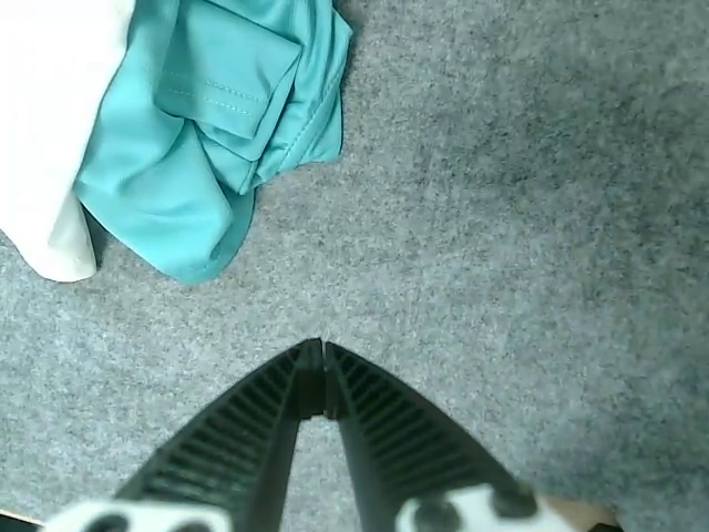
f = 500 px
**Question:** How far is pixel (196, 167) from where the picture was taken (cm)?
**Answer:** About 21.4 cm.

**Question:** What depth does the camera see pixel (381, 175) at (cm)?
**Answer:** About 23.7 cm.

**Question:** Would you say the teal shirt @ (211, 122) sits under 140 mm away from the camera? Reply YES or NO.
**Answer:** NO.

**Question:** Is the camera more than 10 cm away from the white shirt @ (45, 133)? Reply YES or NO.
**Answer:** YES.

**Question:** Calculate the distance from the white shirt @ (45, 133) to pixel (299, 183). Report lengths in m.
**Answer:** About 0.105 m.

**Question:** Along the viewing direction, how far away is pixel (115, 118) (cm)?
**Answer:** About 19.1 cm.

